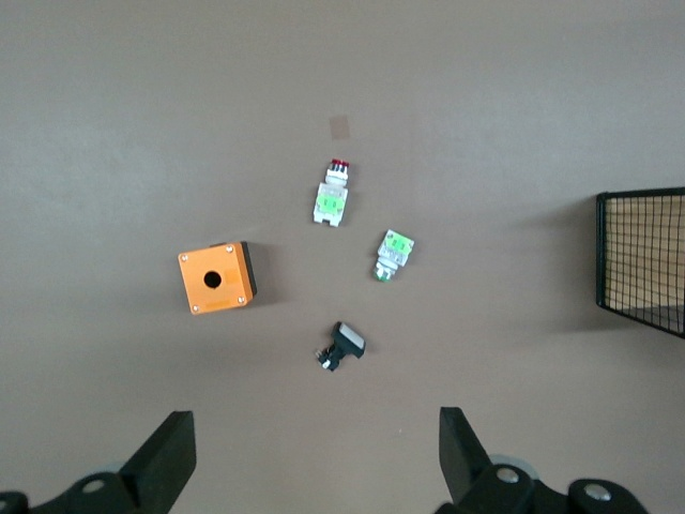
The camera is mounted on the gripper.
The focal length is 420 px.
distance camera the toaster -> I'd need a view that shows the toaster, and this one doesn't.
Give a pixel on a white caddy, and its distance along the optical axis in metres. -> I don't see any white caddy in this image.
How far away does the orange box sit from the point where this was shot? -> Somewhere near 0.519 meters.
Range to the spot at pixel (x=243, y=117)? -> The depth is 0.542 meters.
